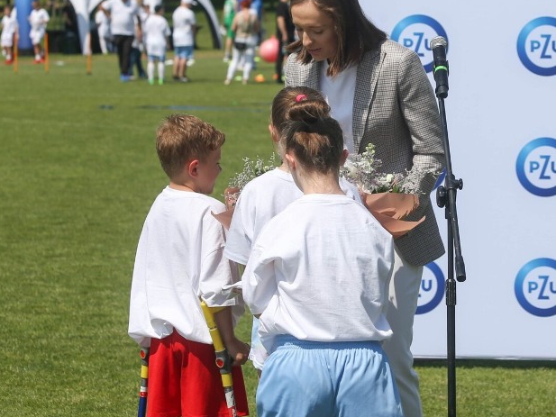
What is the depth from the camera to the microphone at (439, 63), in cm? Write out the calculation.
Edge pixels: (437, 36), (444, 98)
Actual span across the view: about 19.8 cm
Apparent span = sqrt((444 - 437)^2 + (98 - 36)^2) = 62 px
Focal length: about 1800 px
Depth = focal length * actual span / apparent span = 1800 * 19.8 / 62 = 574.8 cm
